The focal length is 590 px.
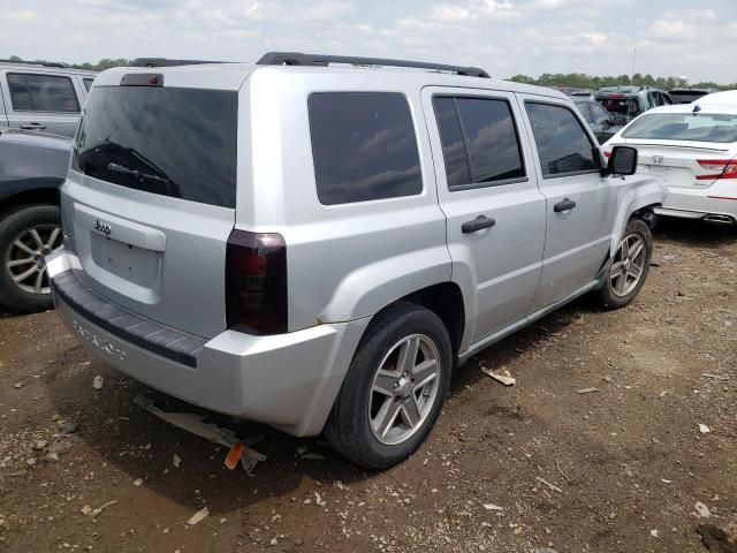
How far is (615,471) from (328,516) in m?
1.50

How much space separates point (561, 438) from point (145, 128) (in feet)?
8.78

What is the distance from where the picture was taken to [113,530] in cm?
252

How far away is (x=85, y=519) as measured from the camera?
2.59 metres

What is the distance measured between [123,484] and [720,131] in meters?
7.75

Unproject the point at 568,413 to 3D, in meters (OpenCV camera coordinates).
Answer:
(1.21, 0.83, 3.60)

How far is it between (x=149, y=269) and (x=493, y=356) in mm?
2635

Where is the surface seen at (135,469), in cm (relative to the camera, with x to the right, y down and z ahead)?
(-115, 95, 292)

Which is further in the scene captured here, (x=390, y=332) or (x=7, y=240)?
(x=7, y=240)

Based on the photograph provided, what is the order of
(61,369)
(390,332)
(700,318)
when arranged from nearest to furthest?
(390,332)
(61,369)
(700,318)

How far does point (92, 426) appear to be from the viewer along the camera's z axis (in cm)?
326

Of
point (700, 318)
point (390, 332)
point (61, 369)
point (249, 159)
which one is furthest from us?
point (700, 318)

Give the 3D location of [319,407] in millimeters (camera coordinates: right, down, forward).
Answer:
(-207, 553, 2510)

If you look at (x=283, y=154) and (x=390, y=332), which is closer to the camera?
(x=283, y=154)

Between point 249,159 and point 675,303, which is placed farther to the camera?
point 675,303

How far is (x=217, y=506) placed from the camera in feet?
8.82

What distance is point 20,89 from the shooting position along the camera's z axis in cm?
743

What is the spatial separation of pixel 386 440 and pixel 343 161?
54.5 inches

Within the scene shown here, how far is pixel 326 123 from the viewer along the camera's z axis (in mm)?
2438

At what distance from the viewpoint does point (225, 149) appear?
2.30m

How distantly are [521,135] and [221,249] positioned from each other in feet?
6.99

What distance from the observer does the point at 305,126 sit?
2340 millimetres

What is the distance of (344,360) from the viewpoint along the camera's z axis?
8.18 feet
